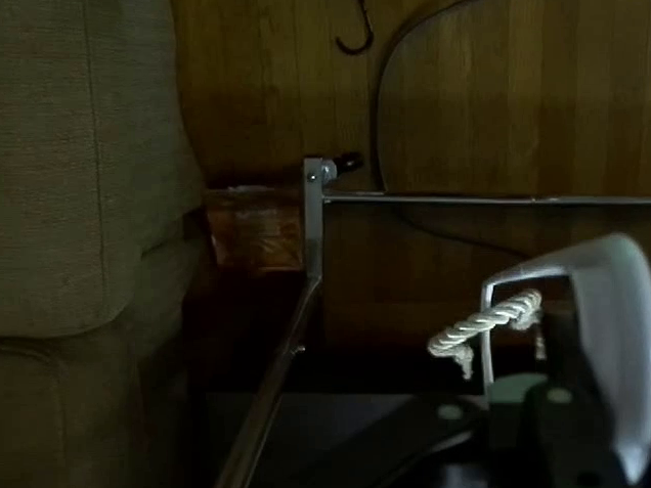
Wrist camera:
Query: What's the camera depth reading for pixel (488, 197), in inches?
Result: The camera is 43.8 inches from pixel (488, 197).
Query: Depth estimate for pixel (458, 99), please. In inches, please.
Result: Around 44.2 inches.
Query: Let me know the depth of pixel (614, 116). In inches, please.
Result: About 43.3 inches.
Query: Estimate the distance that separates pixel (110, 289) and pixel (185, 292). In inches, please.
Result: That's roughly 13.7 inches.
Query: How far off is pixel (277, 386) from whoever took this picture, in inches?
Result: Maybe 29.4 inches.
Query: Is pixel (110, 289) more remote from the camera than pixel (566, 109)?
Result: no
